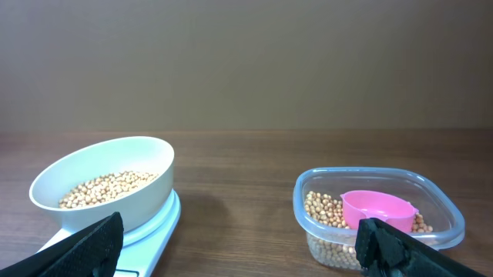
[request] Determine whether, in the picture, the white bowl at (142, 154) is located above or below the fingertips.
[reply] above
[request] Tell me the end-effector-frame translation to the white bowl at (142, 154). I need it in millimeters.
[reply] left: 162 mm, then down: 116 mm, then forward: 276 mm
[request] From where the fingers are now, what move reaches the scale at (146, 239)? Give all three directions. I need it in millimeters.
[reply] left: 120 mm, then down: 169 mm, then forward: 152 mm
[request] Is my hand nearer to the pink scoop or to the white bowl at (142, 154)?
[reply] the pink scoop
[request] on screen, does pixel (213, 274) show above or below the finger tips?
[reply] below
